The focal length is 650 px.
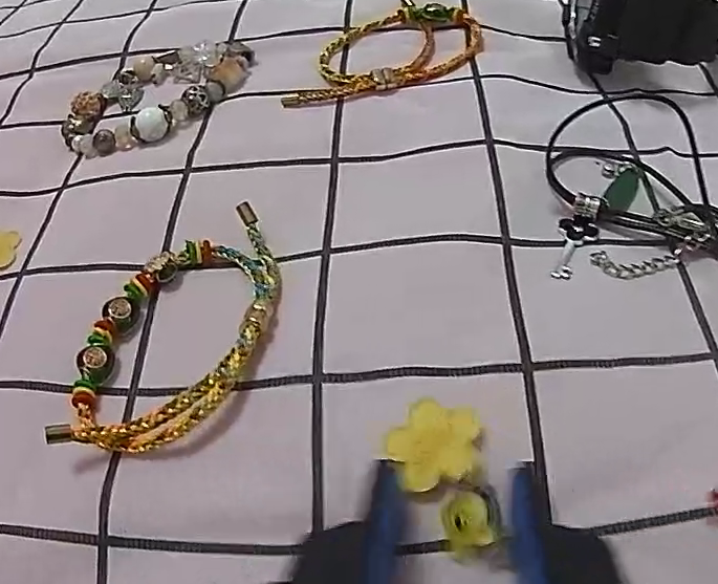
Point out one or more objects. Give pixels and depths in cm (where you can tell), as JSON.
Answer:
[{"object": "gold cord bracelet", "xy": [397, 49]}, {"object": "stone bead bracelet", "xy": [151, 98]}, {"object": "yellow flower earring", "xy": [437, 444], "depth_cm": 12.8}, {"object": "black cord necklace", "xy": [665, 206]}, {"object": "black watch", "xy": [676, 23], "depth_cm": 18.7}, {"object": "small green-yellow charm", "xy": [469, 520], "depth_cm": 11.6}]

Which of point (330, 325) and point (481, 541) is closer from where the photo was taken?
point (481, 541)

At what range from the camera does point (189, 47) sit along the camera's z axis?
9.51 inches

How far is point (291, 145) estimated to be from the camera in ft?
0.658

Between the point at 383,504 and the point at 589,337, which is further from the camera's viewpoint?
the point at 589,337

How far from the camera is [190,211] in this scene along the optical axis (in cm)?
18.5

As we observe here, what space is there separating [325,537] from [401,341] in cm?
5.8

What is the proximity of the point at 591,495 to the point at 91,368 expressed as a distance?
12.0 centimetres

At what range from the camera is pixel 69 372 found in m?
0.153

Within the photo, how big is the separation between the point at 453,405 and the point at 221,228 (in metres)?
0.085

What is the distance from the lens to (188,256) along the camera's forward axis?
0.563 ft

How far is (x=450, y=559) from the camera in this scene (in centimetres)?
11.4

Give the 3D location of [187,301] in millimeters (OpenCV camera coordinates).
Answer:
(-45, 2, 164)

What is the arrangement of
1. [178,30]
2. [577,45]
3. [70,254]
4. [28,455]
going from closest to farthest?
[28,455]
[70,254]
[577,45]
[178,30]

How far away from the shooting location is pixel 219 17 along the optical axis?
258 mm

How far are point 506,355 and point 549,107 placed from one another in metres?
0.102

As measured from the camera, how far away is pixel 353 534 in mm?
99

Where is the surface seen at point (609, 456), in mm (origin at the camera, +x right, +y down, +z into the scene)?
(52, 34, 124)
